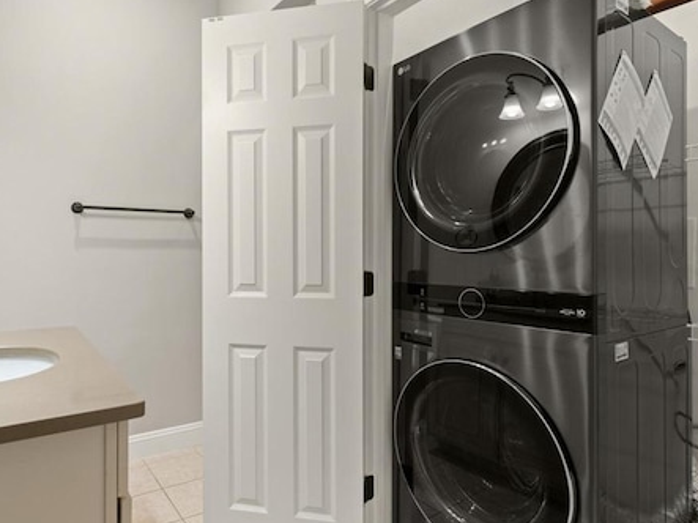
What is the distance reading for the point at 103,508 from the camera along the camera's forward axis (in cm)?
82

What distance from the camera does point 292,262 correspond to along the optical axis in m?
1.69

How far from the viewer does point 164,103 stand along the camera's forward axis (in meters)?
2.55

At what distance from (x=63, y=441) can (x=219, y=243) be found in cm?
102

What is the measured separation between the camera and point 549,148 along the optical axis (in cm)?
122

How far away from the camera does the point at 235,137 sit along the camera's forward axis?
1703mm

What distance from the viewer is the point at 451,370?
148 cm

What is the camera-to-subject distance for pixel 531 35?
1263 millimetres

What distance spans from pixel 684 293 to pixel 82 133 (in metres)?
2.54

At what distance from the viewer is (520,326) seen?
1.30 metres

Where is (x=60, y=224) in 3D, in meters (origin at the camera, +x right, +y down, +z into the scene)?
(-1.43, -0.18, 2.25)

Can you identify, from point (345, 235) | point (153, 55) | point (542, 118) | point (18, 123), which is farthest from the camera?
point (153, 55)

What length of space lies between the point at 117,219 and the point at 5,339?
3.79ft

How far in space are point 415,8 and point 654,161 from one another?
41.5 inches

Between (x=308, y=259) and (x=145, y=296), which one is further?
(x=145, y=296)

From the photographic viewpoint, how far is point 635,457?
4.29ft

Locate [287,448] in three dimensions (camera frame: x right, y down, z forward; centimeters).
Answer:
(-22, 65, 173)

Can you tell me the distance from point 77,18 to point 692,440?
304cm

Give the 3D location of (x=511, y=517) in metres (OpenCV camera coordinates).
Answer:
(0.41, 0.67, 1.36)

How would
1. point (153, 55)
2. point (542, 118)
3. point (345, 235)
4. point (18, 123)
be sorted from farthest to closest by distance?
point (153, 55)
point (18, 123)
point (345, 235)
point (542, 118)

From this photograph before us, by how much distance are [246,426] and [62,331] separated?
0.71 m

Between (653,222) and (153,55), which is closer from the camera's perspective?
(653,222)

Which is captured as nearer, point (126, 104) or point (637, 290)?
point (637, 290)
